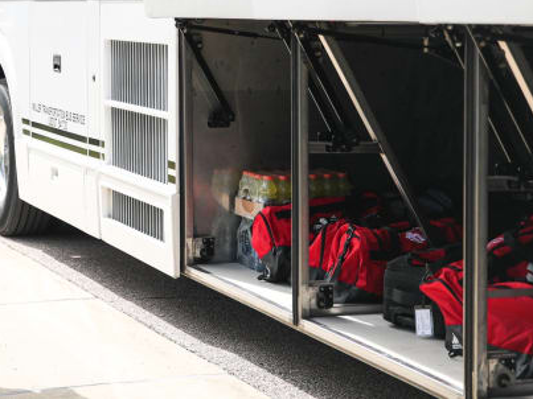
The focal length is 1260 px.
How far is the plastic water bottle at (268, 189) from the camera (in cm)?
577.7
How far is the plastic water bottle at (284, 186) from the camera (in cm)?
576.2
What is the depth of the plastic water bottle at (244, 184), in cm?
593.8
